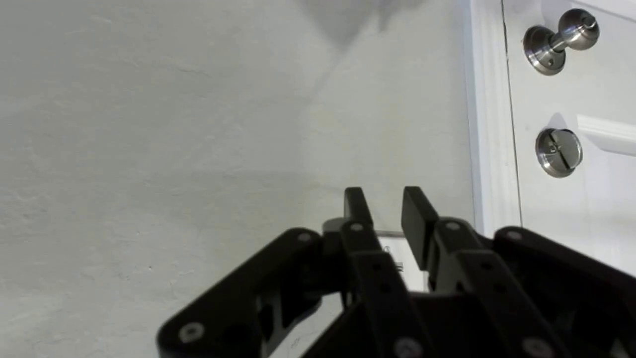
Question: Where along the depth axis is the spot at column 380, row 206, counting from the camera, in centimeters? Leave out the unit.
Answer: 35.3

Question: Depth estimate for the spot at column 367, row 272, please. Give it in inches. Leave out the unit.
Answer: 3.8

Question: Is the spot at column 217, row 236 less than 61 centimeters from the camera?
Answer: Yes.

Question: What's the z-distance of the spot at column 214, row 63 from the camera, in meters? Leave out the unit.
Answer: 0.333

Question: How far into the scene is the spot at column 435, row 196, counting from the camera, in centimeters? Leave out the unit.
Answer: 37.5

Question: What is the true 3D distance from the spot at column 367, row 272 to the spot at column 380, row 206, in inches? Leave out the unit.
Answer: 10.3

